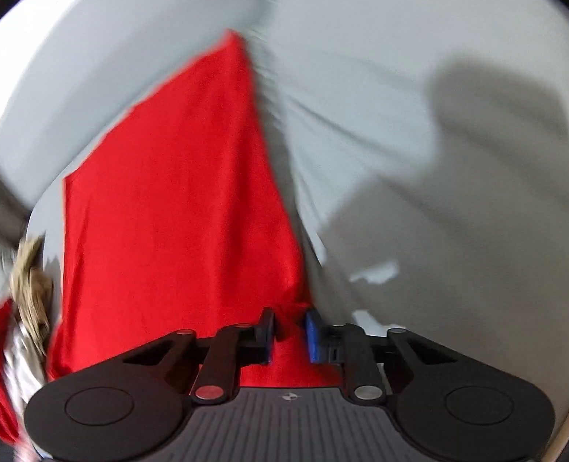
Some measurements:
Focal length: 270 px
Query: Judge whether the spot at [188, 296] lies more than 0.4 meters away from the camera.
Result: nope
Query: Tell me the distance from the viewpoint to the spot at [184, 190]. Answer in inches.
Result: approximately 8.9 inches
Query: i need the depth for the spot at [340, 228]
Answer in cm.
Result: approximately 15.3 centimeters
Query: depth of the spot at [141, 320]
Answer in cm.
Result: approximately 20.4 centimeters
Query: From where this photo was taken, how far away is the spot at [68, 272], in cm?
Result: approximately 29.3 centimeters
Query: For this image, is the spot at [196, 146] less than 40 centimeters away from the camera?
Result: yep
